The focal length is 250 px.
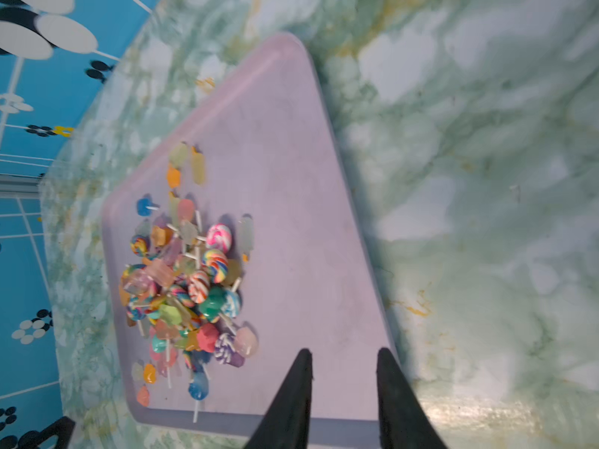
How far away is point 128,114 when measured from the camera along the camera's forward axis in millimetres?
358

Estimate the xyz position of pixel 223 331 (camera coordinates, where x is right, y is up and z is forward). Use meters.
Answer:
(-0.066, -0.090, 0.241)

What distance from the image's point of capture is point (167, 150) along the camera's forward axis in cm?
29.2

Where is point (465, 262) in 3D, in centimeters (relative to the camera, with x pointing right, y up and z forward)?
(8.8, -1.9, 12.1)

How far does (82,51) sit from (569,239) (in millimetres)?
598

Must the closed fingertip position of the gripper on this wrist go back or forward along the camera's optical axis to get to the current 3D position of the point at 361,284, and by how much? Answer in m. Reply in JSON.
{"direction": "forward", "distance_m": 0.059}

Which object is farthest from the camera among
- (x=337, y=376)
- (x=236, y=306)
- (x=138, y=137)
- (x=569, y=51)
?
(x=138, y=137)

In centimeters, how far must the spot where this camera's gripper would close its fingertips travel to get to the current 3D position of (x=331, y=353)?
8.3

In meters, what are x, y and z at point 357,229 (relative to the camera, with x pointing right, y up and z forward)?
(0.037, -0.003, 0.150)

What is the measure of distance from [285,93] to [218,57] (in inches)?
3.87

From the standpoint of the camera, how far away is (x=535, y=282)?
0.104 metres

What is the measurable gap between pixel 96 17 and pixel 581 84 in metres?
0.525

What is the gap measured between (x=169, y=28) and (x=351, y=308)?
333 millimetres

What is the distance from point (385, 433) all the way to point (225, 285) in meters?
0.178

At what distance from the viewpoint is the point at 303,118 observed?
0.589 feet

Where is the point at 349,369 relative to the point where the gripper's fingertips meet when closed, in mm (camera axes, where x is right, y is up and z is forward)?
(18, -39, 67)

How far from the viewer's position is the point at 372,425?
15.0cm

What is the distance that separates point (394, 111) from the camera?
0.142 metres

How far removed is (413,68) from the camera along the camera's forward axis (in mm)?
135

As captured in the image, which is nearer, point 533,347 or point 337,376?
point 533,347

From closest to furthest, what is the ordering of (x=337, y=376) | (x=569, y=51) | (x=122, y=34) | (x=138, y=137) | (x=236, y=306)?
(x=569, y=51), (x=337, y=376), (x=236, y=306), (x=138, y=137), (x=122, y=34)

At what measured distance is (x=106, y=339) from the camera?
42.4cm

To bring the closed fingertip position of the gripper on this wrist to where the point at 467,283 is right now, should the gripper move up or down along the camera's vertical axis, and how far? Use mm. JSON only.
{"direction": "up", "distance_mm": 20}

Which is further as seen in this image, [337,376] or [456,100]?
[337,376]

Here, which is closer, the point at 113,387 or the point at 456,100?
the point at 456,100

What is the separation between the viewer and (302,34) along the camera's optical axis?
181 mm

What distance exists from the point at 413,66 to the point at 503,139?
63mm
